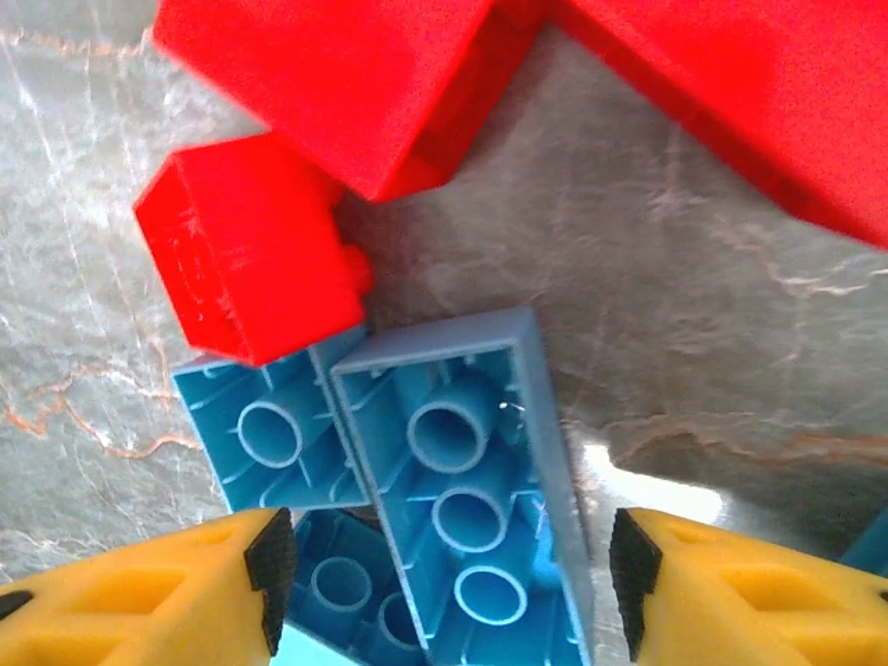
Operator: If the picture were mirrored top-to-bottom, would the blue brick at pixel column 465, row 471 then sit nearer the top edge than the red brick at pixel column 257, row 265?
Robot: Yes
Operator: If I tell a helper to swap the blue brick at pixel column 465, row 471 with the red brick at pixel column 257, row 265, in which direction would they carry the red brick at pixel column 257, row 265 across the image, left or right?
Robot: Right
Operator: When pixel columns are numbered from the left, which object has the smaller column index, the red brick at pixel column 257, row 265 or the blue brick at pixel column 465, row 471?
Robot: The red brick
